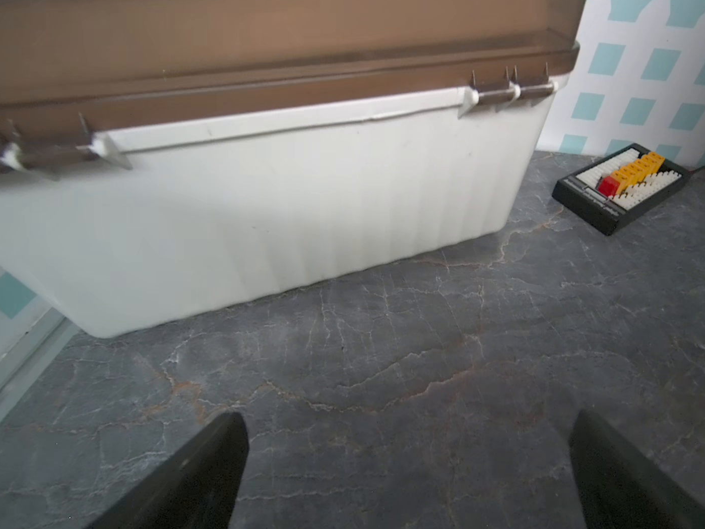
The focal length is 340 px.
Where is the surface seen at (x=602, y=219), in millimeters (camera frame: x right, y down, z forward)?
(224, -37, 269)

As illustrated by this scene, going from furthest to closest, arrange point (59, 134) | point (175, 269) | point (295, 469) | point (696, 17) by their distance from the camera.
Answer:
point (696, 17), point (175, 269), point (295, 469), point (59, 134)

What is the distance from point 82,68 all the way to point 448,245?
0.233 m

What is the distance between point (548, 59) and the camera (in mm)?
163

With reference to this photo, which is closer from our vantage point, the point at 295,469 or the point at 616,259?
the point at 295,469

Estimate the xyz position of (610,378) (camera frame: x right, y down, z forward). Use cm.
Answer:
(16.4, 6.8, 19.6)

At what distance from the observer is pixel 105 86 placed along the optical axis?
14.5 centimetres

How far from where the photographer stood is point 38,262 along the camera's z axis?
186mm

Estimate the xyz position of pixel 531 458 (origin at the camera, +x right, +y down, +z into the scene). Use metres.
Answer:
(0.098, 0.098, 0.176)

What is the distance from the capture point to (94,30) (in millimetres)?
134

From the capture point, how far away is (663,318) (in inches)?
8.53

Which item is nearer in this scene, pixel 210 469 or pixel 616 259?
pixel 210 469

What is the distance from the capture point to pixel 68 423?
8.46 inches

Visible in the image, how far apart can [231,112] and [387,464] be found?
0.176 metres

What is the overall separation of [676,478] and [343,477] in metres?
0.176

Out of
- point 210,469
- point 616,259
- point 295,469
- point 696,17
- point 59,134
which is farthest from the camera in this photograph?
point 696,17

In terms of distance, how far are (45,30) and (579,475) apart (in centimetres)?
21.6

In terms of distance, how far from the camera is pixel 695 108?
0.324m

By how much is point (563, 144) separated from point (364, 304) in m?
0.337

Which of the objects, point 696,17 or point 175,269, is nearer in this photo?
point 175,269

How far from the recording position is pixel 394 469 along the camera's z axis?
0.181 m

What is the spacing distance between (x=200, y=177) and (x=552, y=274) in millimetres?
248

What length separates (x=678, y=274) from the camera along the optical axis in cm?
23.9
